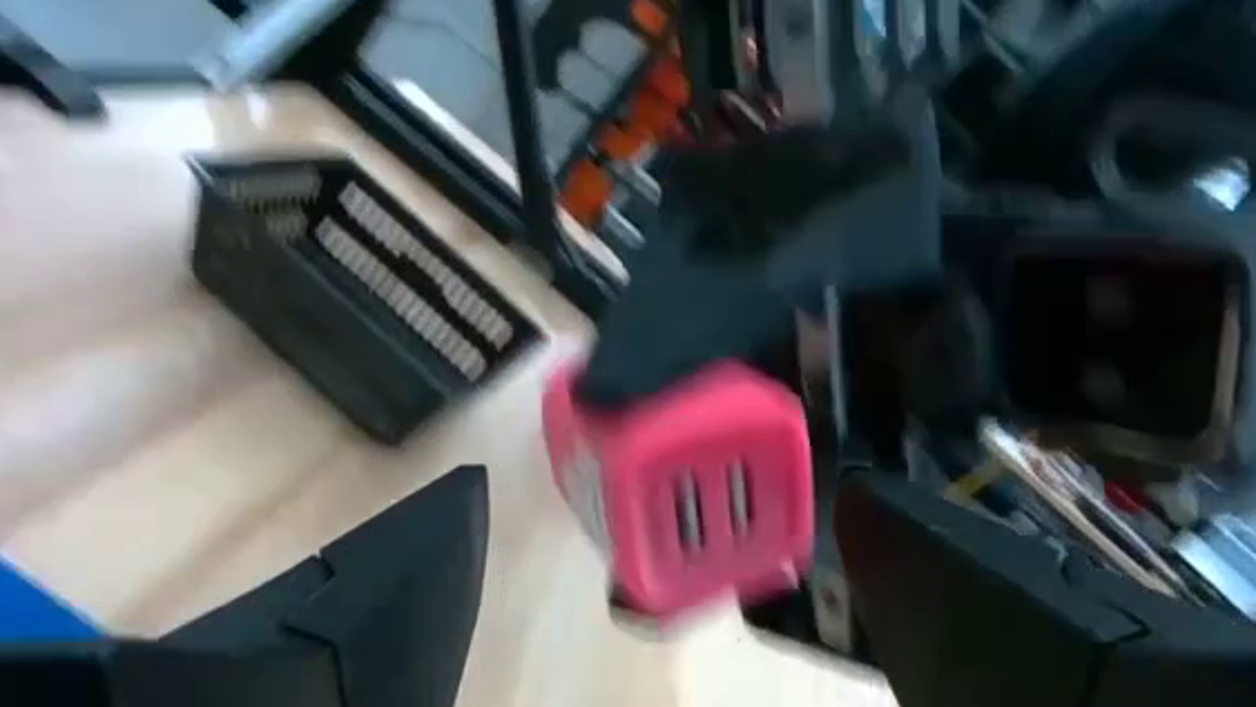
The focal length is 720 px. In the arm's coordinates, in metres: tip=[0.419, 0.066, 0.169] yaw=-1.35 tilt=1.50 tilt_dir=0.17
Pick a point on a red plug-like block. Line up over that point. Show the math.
Red plug-like block: at (679, 469)
Spot straight below the gripper: (660, 493)
Gap right in the image: about -0.004 m
Gap up in the image: about -0.007 m (measured in the arm's xy plane; from this camera angle, the point appears above the landing spot)
Image right, in the arm's axes = (cos(yaw), sin(yaw)) = (cos(-1.35), sin(-1.35)) = (0.219, -0.976)
Image up, in the arm's axes = (-sin(yaw), cos(yaw)) = (0.976, 0.219)
Move = gap right * image right + gap up * image up = -0.004 * (0.219, -0.976) + (-0.007) * (0.976, 0.219) = (-0.008, 0.002) m
New position = tip + move = (0.419, 0.066) + (-0.008, 0.002) = (0.411, 0.068) m
Distance to move = sqrt((-0.008)^2 + 0.002^2) = 0.008 m
Already lined up (within 0.02 m)? 0.008 < 0.02, so yes
